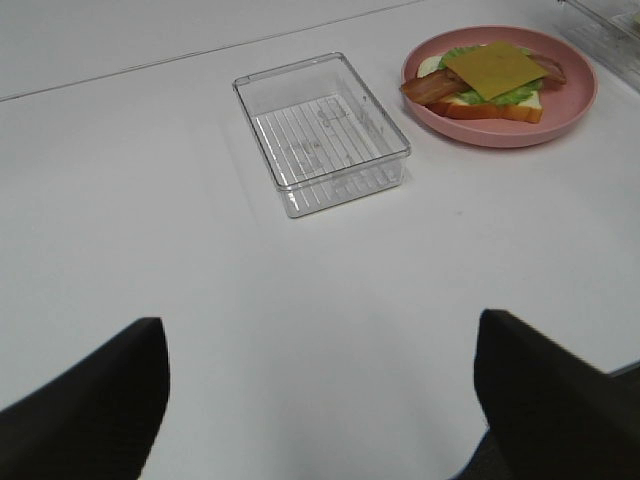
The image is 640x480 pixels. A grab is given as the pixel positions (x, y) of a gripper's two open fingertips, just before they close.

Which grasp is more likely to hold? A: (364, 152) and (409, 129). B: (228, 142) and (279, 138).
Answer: B

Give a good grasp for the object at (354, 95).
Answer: [[353, 136], [396, 115]]

